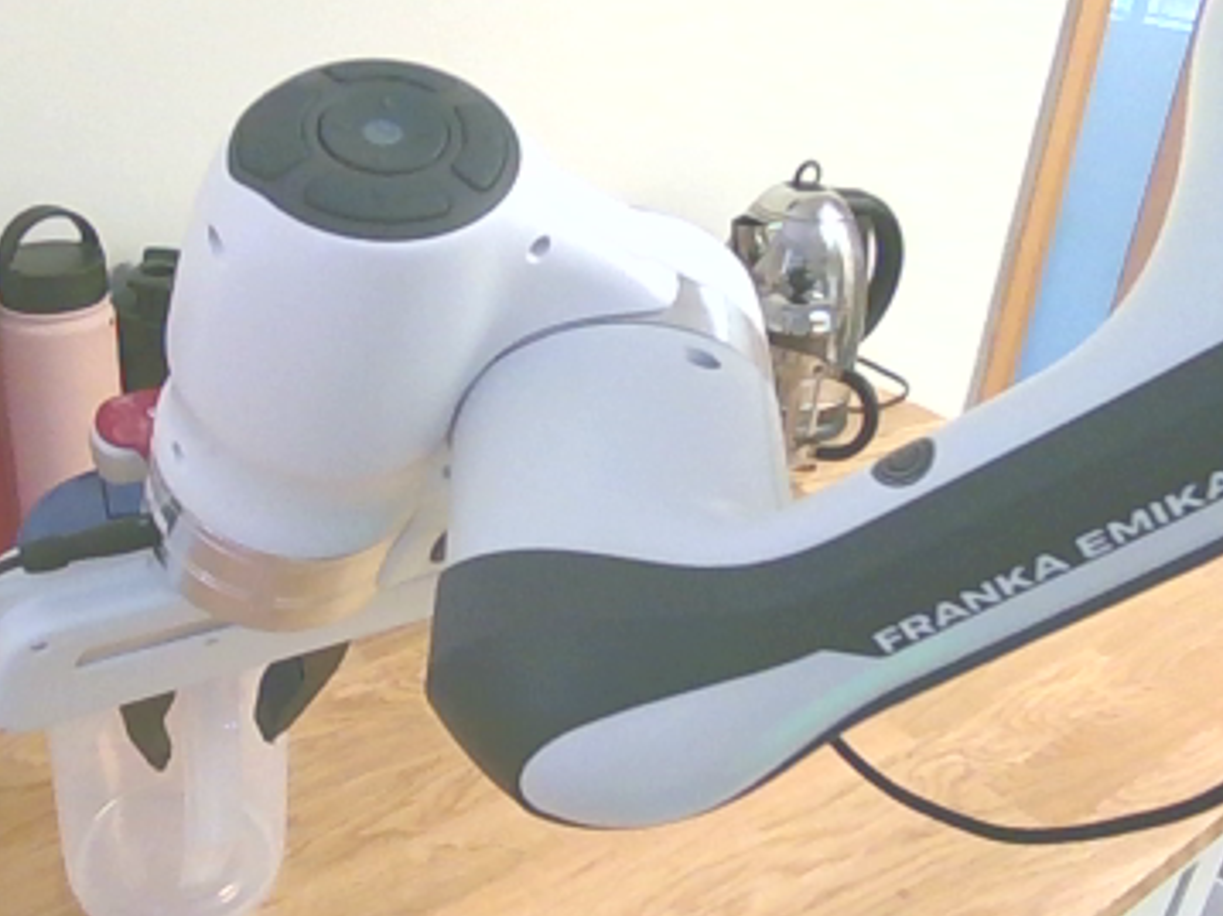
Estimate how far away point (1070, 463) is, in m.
0.271
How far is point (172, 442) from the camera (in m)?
0.394
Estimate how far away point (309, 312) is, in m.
0.319
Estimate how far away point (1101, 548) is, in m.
0.283
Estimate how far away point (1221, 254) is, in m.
0.268
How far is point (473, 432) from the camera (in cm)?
36.4
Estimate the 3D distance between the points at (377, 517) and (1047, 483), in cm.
19.3
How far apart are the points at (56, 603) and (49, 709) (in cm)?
6.1
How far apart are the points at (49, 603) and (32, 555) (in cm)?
1.9
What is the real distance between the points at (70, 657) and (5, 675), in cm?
2.1
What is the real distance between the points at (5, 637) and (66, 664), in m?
0.029
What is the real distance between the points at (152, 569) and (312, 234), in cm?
17.0
